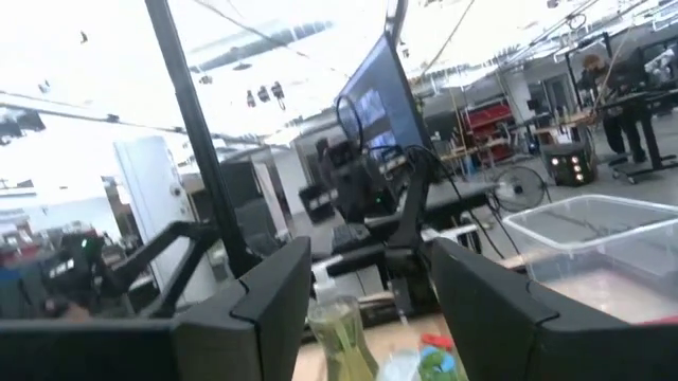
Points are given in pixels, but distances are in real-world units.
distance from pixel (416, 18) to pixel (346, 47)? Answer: 3.2 feet or so.
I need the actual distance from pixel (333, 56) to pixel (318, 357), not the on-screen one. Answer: Roughly 13.7 feet.
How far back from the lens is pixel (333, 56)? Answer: Approximately 13.9 feet.
